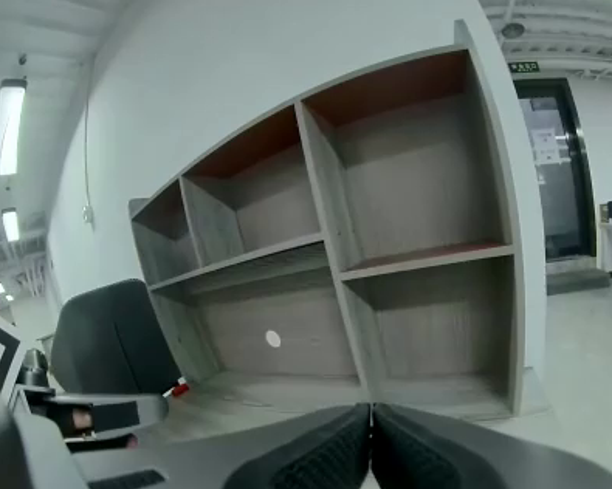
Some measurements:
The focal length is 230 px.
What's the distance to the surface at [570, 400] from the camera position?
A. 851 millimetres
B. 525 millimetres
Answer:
B. 525 millimetres
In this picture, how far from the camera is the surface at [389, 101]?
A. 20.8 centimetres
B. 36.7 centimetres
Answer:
B. 36.7 centimetres
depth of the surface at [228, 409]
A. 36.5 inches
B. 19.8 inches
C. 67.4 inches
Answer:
B. 19.8 inches
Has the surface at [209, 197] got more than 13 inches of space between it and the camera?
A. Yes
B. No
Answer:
A. Yes
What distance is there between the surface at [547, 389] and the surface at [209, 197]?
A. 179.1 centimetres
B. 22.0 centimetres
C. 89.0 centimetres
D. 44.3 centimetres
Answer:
A. 179.1 centimetres
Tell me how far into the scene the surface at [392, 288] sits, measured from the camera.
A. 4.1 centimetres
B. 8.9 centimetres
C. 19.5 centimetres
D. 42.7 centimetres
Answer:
D. 42.7 centimetres
